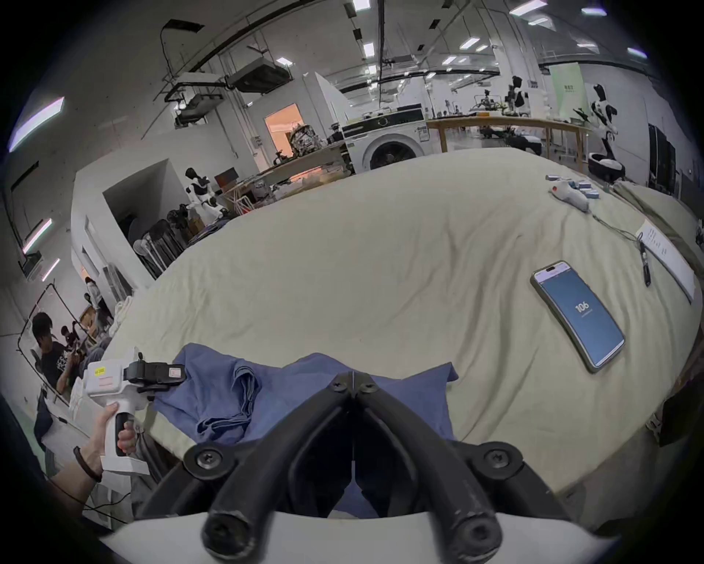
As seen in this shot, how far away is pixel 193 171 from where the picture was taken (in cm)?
279.0

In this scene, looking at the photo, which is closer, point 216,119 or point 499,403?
point 499,403

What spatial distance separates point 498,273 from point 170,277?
1.192 m

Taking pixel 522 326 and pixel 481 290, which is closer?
pixel 522 326

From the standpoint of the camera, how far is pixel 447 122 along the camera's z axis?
1.096 m

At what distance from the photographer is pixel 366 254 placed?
1.230 ft

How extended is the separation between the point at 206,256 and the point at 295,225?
456 mm

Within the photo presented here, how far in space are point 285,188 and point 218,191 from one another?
4.029m

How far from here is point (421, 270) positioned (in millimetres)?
298

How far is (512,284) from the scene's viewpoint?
0.712 ft

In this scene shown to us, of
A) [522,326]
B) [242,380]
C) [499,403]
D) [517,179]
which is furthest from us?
[517,179]

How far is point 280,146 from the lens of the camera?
5406 millimetres

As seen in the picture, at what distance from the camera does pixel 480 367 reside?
0.168 meters

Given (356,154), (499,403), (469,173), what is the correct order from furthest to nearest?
(356,154) → (469,173) → (499,403)

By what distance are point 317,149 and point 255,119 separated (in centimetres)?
575.1

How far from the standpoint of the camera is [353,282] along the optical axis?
0.329m

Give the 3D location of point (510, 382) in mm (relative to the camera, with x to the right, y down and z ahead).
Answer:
(149, 94, 142)

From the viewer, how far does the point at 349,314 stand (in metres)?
0.279

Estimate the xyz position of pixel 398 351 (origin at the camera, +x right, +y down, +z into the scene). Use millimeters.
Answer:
(51, 76, 216)

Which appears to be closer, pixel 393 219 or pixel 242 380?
pixel 242 380

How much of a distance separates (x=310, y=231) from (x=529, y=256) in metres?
0.496

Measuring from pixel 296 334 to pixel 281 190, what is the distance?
7.187ft

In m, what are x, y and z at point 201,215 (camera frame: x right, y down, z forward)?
(-3.700, -1.639, 4.118)
